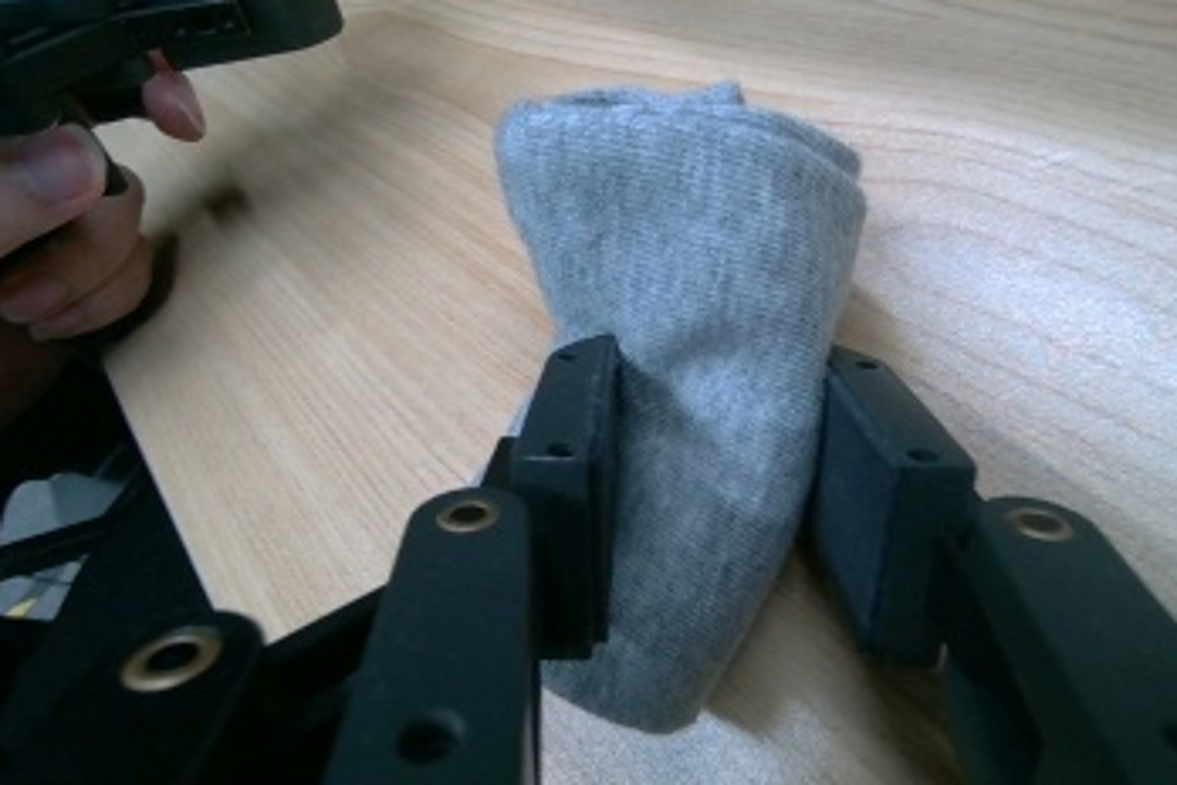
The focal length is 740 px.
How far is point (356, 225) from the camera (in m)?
0.20
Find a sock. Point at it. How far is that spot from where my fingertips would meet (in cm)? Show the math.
Where the fingertips would meet: at (709, 421), depth: about 11.2 cm
Sock: at (698, 363), depth: about 8.7 cm
Forward = object depth - fingertip depth = 8.7 - 11.2 = -2.5 cm
Right of the fingertips: about -0.3 cm
Down from the fingertips: about -0.8 cm
Distance = sqrt(forward^2 + right^2 + down^2) = sqrt((-2.5)^2 + (-0.3)^2 + (-0.8)^2) = 2.6 cm
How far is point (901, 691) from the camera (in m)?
0.09
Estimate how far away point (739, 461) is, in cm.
8.5
